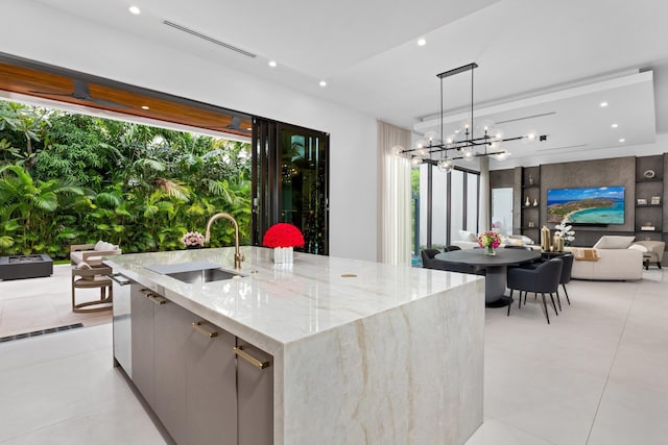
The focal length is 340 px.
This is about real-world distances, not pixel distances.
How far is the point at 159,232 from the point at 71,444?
695 cm

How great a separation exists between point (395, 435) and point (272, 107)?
4.18 meters

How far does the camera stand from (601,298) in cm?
487

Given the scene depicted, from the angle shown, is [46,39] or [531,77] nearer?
[46,39]

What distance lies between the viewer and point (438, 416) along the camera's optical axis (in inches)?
61.1

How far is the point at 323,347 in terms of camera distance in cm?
104

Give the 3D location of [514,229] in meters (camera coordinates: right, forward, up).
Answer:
(5.33, 10.14, -0.22)

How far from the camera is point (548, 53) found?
148 inches

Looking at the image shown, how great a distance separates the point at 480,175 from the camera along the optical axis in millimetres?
10656

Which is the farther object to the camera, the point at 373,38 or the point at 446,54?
the point at 446,54

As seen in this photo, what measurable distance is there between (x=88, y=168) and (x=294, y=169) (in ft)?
18.0

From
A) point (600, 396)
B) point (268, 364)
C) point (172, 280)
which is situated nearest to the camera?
point (268, 364)

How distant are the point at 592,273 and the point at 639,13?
15.1ft

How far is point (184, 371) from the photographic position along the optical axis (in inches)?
59.9

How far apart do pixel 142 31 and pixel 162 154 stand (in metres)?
5.49

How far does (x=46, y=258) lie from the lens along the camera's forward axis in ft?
20.3

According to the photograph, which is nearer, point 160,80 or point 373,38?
point 373,38

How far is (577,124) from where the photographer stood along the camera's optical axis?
6.18 meters

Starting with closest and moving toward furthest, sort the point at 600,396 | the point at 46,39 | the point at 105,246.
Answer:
1. the point at 600,396
2. the point at 46,39
3. the point at 105,246

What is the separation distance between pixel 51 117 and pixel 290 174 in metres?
5.98

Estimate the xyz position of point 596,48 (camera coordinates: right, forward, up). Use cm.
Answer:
(278, 363, 185)

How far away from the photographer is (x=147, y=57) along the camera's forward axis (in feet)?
11.4

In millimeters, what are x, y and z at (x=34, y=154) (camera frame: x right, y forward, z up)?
(-6075, 6957, 1378)
